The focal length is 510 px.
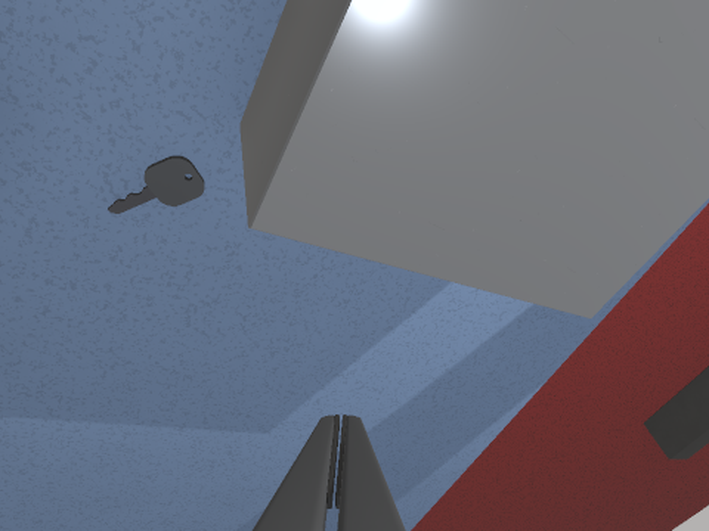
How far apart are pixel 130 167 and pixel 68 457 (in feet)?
0.865

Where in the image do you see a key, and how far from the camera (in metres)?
[166,185], 0.268 metres

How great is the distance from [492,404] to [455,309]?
0.158m

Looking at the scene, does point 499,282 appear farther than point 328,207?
Yes

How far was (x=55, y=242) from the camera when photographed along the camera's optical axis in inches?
11.07

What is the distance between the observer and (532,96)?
0.178 metres

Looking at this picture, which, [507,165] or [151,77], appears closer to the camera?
[507,165]

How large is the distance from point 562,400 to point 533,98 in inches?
97.26

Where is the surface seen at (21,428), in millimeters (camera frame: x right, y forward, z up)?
(-231, 370, -114)

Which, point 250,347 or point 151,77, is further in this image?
point 250,347

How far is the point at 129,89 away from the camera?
0.238m

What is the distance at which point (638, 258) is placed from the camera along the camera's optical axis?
0.248 metres

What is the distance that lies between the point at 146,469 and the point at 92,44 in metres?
0.344

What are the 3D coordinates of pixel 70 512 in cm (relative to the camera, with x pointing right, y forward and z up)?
(-24.2, 45.2, -21.2)

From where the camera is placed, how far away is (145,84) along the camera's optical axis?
238 millimetres

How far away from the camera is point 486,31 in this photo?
160mm

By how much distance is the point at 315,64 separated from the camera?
16.2cm

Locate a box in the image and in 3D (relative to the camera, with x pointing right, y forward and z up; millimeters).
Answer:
(520, 129), at (62, 185, 51)

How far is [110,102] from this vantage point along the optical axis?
240mm
